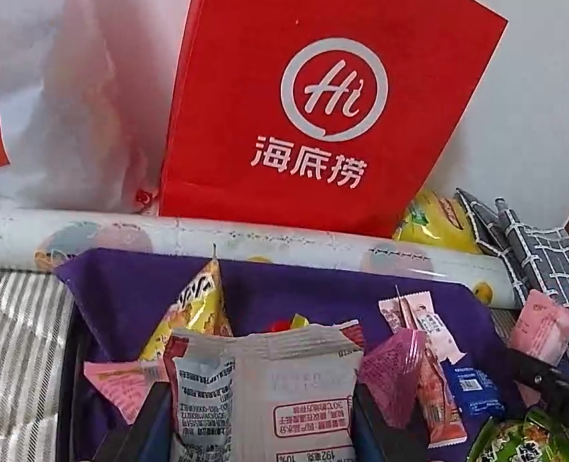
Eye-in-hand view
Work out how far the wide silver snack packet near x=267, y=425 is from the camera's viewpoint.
9.9 cm
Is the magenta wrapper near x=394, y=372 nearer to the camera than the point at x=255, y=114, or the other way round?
the magenta wrapper near x=394, y=372
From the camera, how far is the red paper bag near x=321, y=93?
29.5 cm
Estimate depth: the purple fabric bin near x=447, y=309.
34.1 cm
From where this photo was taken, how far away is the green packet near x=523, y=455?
19.6 cm
